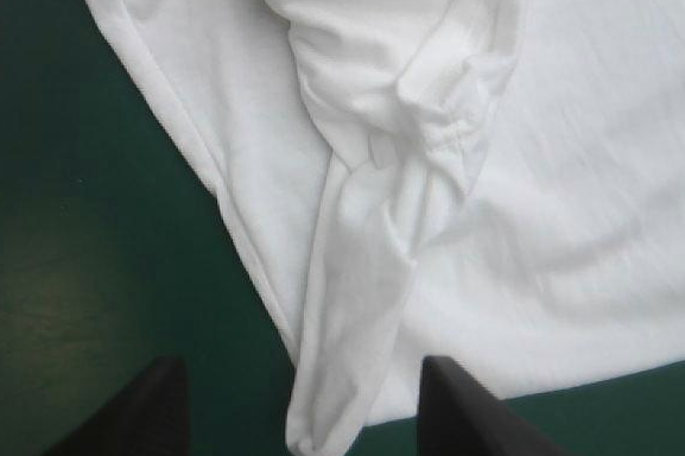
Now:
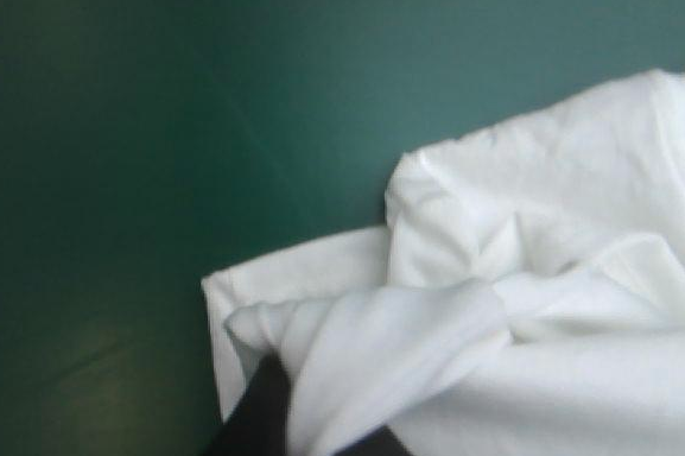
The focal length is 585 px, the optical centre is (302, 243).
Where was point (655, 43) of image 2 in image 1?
out of view
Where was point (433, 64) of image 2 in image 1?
out of view
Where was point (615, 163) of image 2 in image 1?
out of view
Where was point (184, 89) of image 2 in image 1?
out of view
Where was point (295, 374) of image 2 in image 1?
moved
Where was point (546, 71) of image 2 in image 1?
out of view
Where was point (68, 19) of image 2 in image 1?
out of view
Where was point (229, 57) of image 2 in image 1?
out of view
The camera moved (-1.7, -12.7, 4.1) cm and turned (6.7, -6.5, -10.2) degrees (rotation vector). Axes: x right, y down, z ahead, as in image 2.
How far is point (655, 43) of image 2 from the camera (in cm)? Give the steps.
In image 1: out of view, so can't triangulate
Depth ≈ 20.1 cm
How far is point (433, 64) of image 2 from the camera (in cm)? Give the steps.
In image 1: out of view, so can't triangulate
Depth ≈ 20.9 cm
